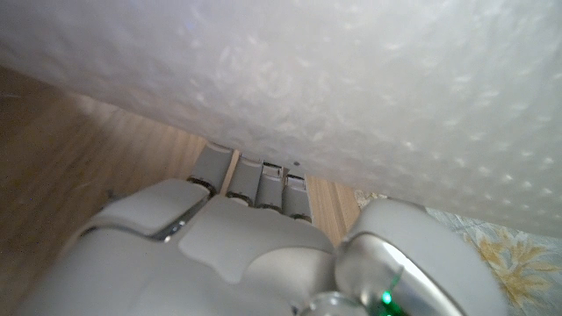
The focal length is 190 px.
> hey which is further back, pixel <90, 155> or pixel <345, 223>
pixel <345, 223>
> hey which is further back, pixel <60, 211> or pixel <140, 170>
pixel <140, 170>
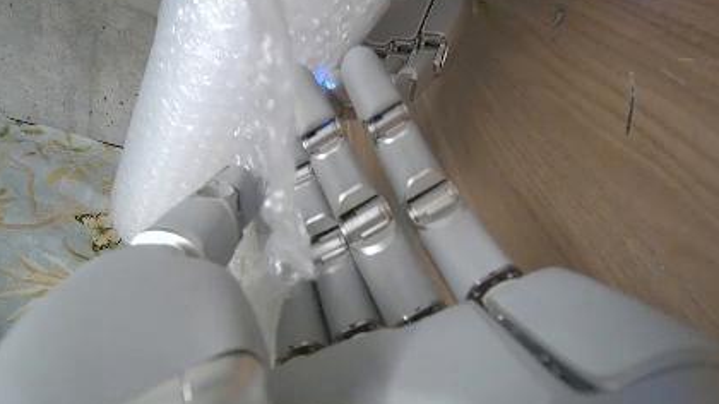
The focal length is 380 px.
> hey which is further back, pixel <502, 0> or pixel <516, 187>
pixel <502, 0>
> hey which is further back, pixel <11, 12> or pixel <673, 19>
pixel <11, 12>
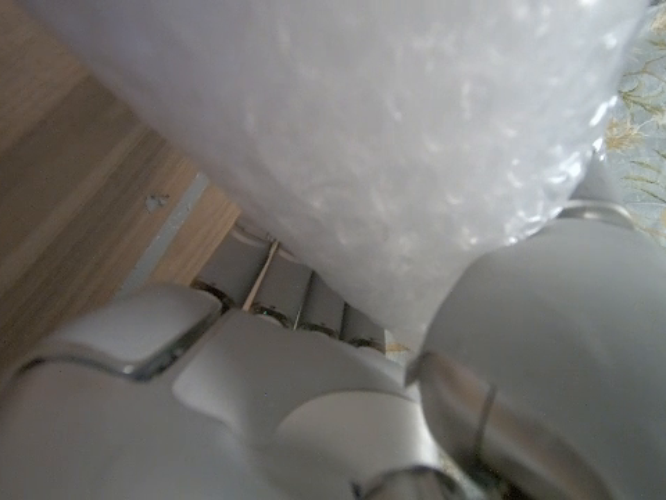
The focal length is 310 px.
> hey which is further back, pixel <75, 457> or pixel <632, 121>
pixel <632, 121>
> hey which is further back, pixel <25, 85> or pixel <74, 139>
pixel <74, 139>
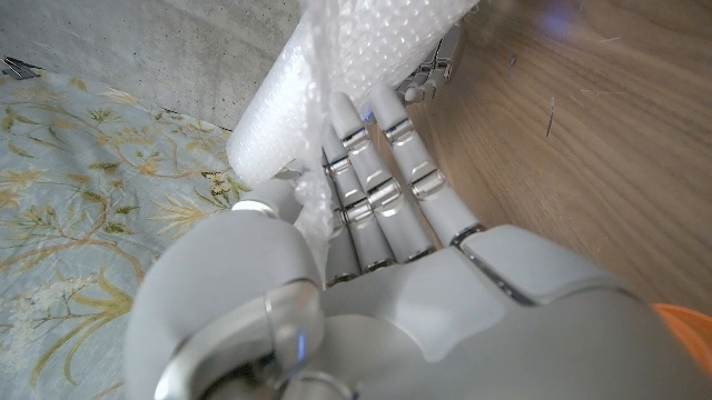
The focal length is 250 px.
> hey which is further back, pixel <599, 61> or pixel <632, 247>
pixel <599, 61>
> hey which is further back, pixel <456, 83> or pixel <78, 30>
pixel <78, 30>
